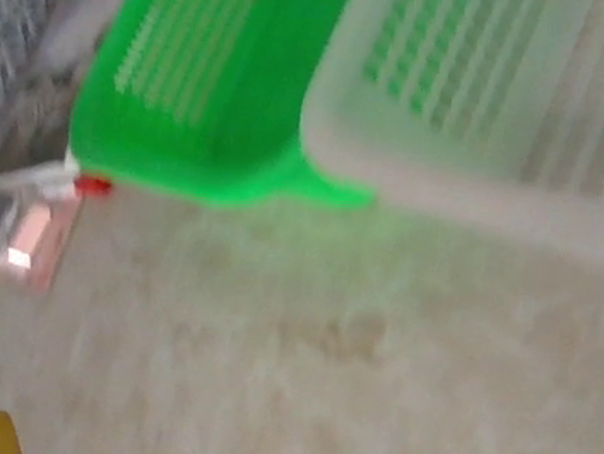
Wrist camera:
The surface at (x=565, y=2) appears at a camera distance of 33.6cm.
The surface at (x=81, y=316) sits 54.6cm from the camera.
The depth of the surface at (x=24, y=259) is 62.7cm.
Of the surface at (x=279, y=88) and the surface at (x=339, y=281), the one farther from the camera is the surface at (x=279, y=88).
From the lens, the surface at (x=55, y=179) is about 61.9cm away.
